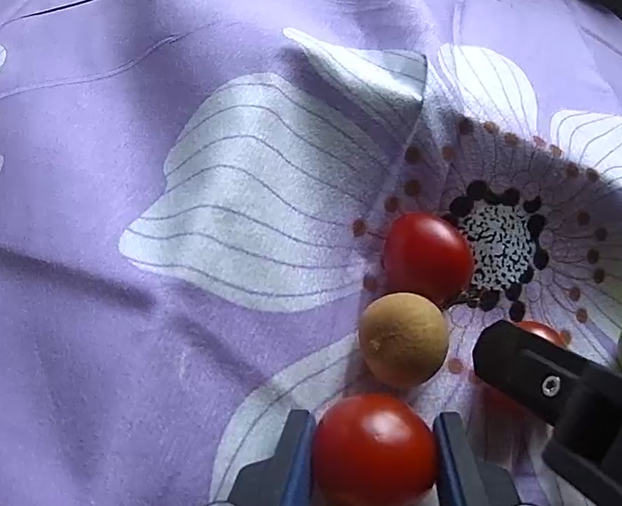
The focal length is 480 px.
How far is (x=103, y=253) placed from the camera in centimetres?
11.8

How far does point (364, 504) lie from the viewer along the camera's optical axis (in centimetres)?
9.8

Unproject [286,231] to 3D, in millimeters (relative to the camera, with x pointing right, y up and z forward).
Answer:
(-7, 6, 141)

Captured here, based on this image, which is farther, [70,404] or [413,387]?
[413,387]

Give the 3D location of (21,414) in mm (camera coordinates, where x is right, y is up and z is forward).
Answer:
(-73, -36, 97)

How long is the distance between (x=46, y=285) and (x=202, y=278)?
48mm

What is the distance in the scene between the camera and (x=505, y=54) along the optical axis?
0.774 ft

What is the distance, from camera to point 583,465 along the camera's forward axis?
0.06 metres

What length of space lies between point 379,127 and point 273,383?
9.3cm

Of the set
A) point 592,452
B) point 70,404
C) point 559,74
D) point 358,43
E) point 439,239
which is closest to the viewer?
point 592,452

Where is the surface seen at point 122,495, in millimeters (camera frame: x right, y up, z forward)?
(-41, -48, 84)

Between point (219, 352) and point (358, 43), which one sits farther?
point (358, 43)

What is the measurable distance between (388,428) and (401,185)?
85 mm

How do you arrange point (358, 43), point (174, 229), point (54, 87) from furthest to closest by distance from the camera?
point (358, 43), point (54, 87), point (174, 229)

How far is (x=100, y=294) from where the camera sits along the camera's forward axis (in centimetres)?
10.9

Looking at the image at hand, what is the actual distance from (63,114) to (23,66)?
0.05 metres

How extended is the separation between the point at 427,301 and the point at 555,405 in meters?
0.05

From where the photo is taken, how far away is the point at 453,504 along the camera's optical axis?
3.13 inches

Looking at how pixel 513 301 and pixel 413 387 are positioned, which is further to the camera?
pixel 513 301

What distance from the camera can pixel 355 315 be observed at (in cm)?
14.4

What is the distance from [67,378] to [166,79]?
0.376ft

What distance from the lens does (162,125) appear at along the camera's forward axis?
0.15 metres

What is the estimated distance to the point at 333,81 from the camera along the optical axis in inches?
6.29
